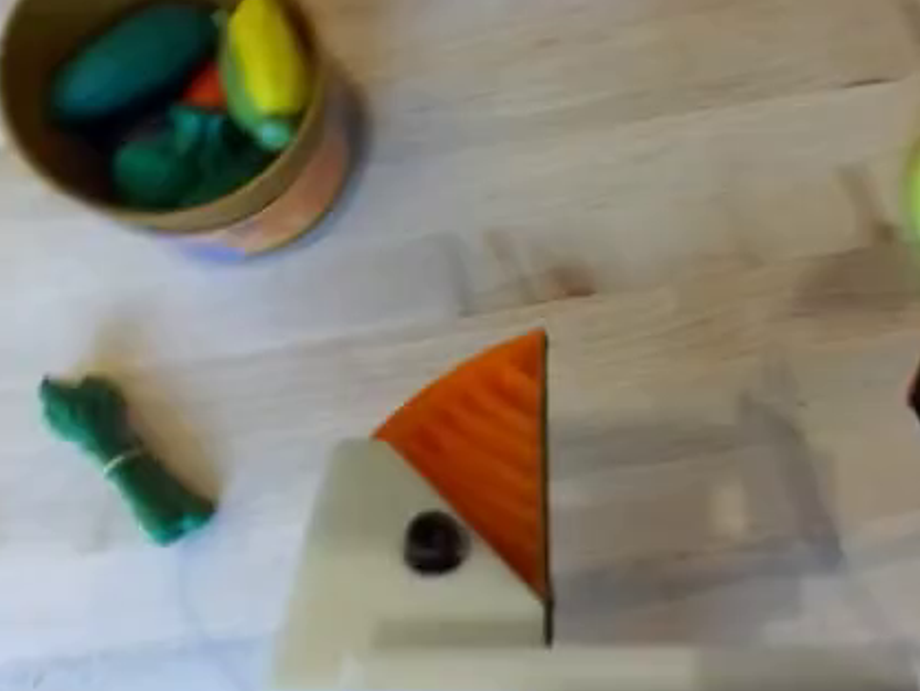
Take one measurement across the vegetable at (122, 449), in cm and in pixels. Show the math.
True span: about 10.9 cm
Edge pixels: (58, 378), (194, 529)
Span in pixels = sqrt((194 - 58)^2 + (529 - 378)^2) = 203 px
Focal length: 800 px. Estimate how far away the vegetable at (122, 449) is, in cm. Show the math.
Depth = focal length * true span / span in pixels = 800 * 10.9 / 203 = 43.0 cm
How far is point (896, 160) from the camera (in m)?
0.464
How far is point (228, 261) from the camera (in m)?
0.444
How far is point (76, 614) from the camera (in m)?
0.398
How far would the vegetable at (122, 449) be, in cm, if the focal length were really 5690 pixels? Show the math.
Depth = focal length * true span / span in pixels = 5690 * 10.9 / 203 = 305.5 cm
